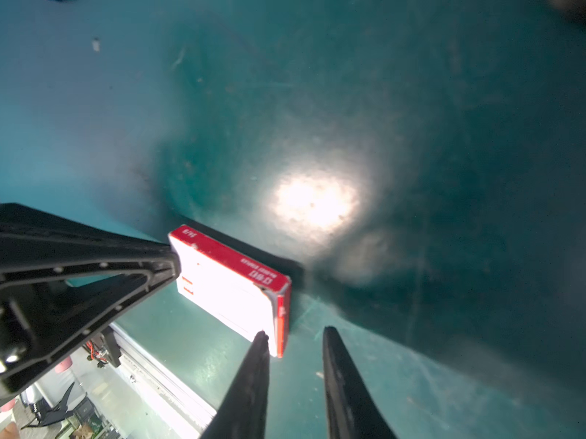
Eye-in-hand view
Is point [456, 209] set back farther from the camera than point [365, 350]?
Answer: no
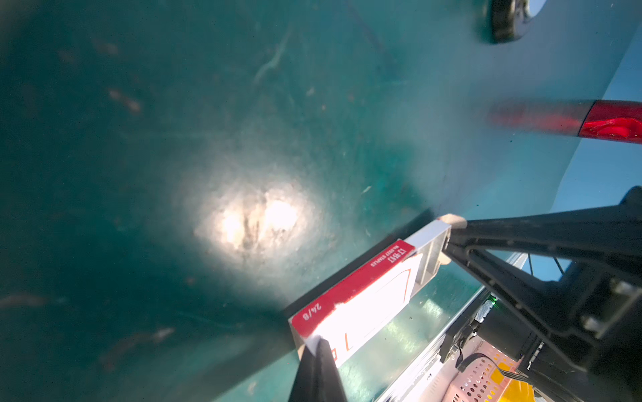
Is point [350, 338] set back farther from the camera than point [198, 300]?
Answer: yes
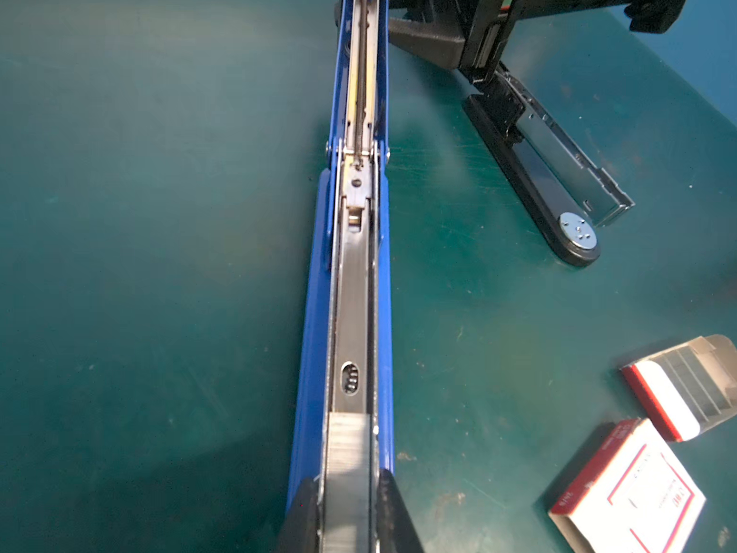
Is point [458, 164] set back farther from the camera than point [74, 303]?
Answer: yes
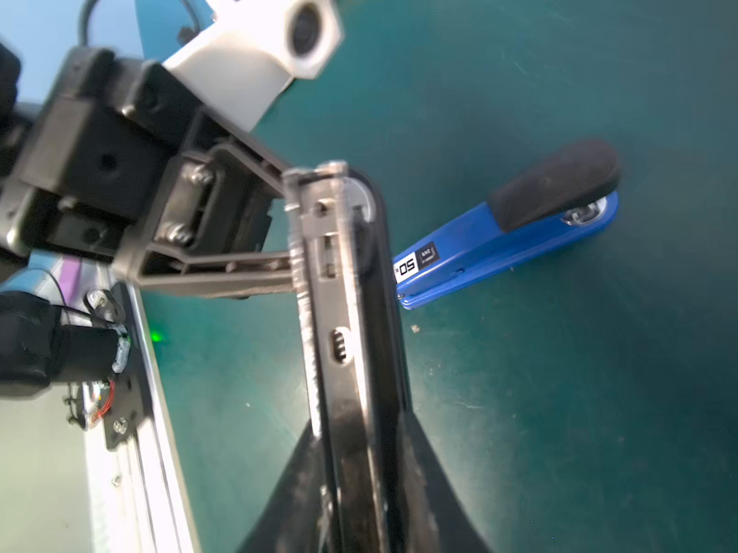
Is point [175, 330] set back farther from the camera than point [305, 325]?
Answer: yes
